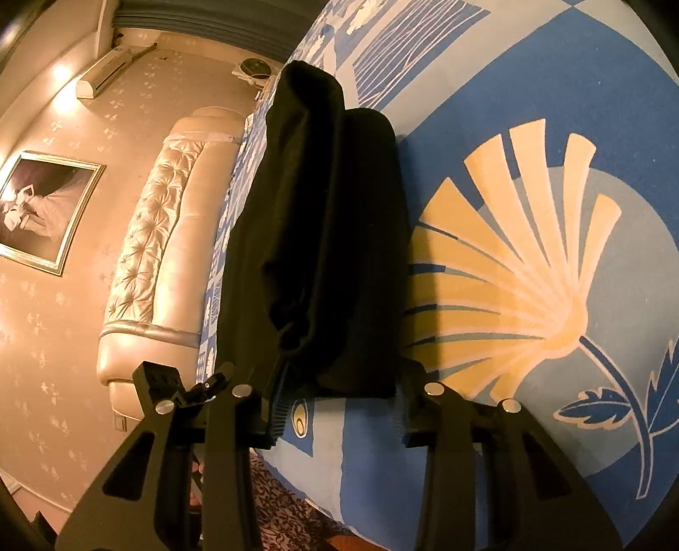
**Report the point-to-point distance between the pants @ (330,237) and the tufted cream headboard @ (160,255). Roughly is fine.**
1377 millimeters

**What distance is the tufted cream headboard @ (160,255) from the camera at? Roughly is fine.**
1125 millimeters

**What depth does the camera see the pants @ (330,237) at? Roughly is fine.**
105 millimeters

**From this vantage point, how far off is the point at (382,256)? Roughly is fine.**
110 millimeters

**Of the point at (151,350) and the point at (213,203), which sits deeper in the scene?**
the point at (213,203)

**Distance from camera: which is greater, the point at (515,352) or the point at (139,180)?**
the point at (139,180)

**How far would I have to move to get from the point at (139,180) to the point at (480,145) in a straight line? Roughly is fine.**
2059 millimeters

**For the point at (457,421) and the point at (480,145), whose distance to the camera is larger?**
the point at (480,145)

